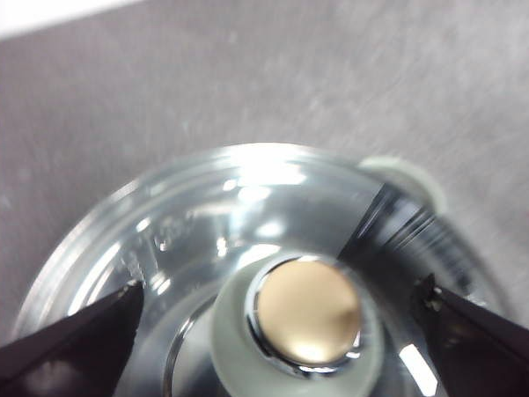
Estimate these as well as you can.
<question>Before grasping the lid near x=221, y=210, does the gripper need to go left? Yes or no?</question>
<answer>Yes</answer>
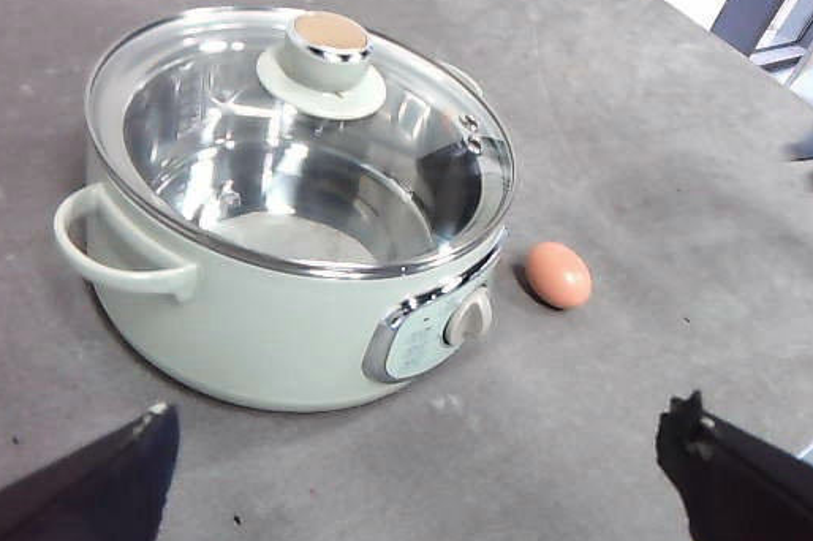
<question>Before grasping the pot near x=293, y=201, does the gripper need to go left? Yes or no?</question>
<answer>Yes</answer>
